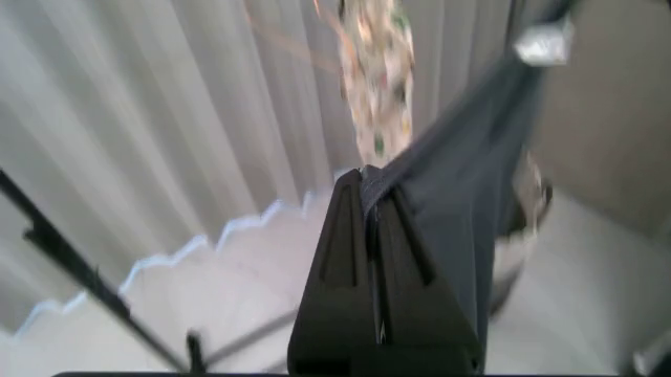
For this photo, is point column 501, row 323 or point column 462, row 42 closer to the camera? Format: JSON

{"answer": "point column 501, row 323"}

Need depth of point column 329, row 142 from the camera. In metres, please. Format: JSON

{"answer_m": 1.487}

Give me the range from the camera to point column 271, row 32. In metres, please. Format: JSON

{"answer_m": 1.145}

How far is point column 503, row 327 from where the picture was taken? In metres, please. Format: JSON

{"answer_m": 1.069}

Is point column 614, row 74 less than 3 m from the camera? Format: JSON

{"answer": true}

